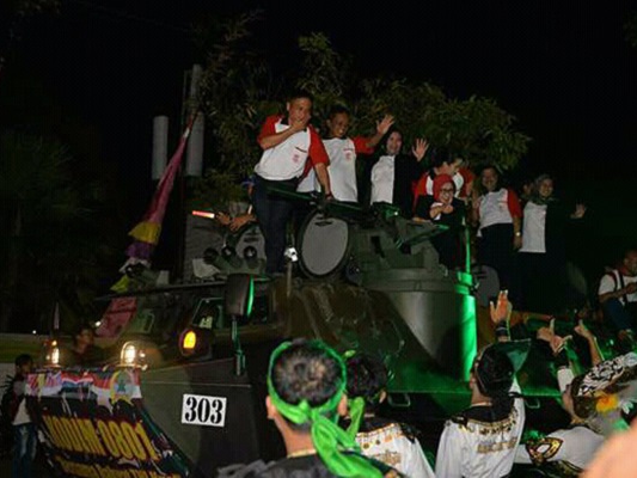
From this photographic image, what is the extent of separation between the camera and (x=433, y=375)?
21.1 feet

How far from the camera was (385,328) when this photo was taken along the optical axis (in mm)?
6528

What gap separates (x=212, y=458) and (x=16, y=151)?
42.7 ft

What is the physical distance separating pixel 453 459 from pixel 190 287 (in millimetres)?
2996

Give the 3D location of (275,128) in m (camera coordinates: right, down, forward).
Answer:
(-0.38, -0.98, 7.56)

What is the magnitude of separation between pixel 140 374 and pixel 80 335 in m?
3.30

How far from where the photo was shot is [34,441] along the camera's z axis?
995 centimetres

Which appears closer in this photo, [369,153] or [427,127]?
[369,153]

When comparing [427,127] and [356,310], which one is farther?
[427,127]

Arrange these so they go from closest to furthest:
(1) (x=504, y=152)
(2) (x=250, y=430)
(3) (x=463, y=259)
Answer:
(2) (x=250, y=430) → (3) (x=463, y=259) → (1) (x=504, y=152)

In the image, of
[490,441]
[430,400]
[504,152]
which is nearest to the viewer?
[490,441]

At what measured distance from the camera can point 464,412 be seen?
14.8 feet

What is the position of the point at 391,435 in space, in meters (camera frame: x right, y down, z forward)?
(0.35, 0.95, 4.12)

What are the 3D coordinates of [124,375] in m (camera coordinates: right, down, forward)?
(-1.30, 0.92, 5.69)

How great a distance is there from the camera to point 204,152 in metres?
17.3

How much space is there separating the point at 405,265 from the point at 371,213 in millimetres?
617

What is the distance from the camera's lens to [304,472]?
2.49 m

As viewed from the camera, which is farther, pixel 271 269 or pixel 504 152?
pixel 504 152

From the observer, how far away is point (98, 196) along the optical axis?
1982cm

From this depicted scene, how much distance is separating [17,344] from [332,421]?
12.9 metres

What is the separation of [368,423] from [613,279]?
6023 millimetres

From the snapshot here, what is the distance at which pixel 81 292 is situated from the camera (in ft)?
60.2

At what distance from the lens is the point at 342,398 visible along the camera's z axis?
2720 mm
